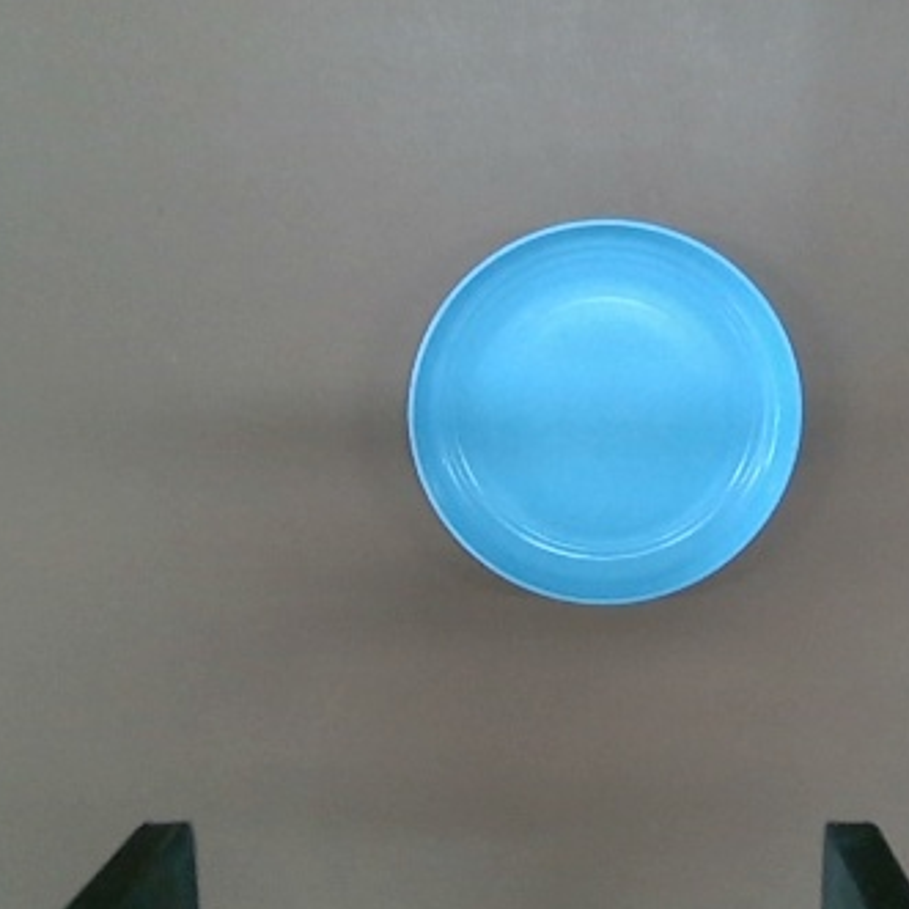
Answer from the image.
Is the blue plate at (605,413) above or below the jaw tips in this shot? Above.
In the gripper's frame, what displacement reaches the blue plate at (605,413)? 23 mm to the right, then 44 mm up, then 391 mm forward.
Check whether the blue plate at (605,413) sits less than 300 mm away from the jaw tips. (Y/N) N.
